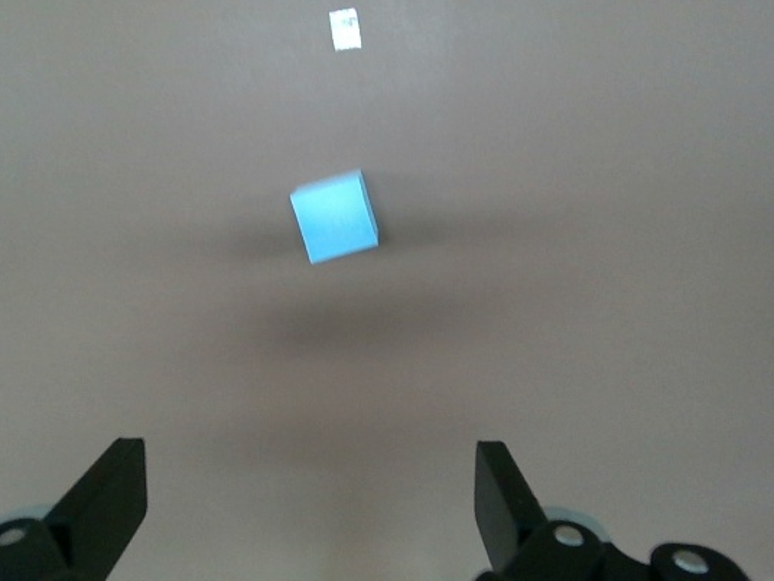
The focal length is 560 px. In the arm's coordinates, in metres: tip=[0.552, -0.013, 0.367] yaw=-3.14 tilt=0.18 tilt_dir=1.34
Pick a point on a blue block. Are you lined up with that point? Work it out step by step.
Blue block: pixel (332, 205)
Spot straight below the gripper: (350, 217)
Error right in the picture ~ -0.015 m
Error up in the picture ~ 0.010 m
Picture right, in the arm's axes = (cos(yaw), sin(yaw)) = (cos(-3.14), sin(-3.14)) = (-1.000, -0.002)
Picture up, in the arm's axes = (-sin(yaw), cos(yaw)) = (0.002, -1.000)
Move = error right * picture right + error up * picture up = -0.015 * (-1.000, -0.002) + 0.010 * (0.002, -1.000) = (0.015, -0.010) m
New position = tip + move = (0.552, -0.013) + (0.015, -0.010) = (0.567, -0.023) m
Length of the move = sqrt(0.015**2 + (-0.010)**2) = 0.018 m
Lined up (within 0.02 m)? 0.018 < 0.02, so yes
